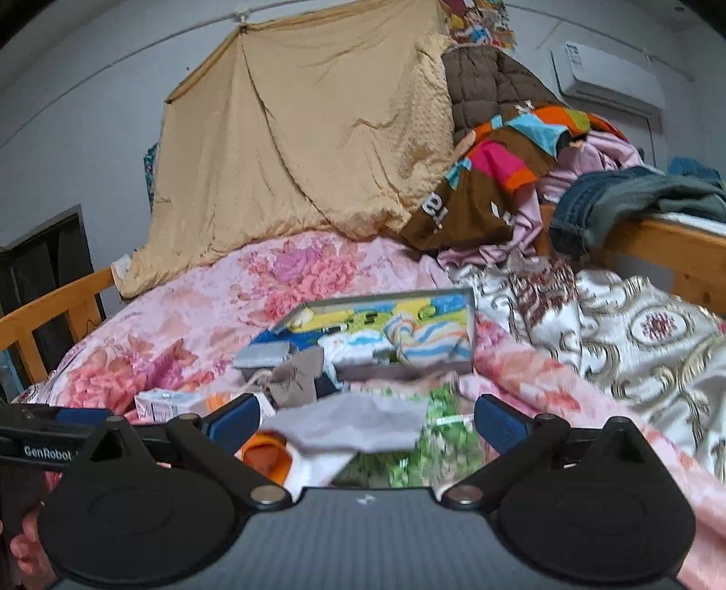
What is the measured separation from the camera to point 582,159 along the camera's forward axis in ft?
1.91

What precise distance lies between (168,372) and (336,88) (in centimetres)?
115.5

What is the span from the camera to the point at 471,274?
686 mm

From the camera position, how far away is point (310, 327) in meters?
0.66

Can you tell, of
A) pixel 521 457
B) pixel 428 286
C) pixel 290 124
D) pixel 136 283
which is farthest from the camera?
pixel 290 124

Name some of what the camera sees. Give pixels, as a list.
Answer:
- wooden-framed bed (55, 304)

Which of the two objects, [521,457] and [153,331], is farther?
[153,331]

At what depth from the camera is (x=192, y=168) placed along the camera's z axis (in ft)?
3.64

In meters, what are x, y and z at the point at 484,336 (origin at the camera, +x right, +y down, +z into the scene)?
(0.168, 0.030, 0.462)

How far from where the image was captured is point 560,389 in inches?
11.17

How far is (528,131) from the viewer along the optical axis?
601mm

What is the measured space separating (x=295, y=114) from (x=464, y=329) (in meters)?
1.07

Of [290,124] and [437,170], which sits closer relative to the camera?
[437,170]

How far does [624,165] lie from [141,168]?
1813 mm

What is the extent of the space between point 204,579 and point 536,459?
7.1cm

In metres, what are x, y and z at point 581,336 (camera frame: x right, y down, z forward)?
(0.250, 0.026, 0.336)

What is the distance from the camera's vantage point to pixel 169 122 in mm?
1101

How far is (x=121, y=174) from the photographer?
1.19 meters
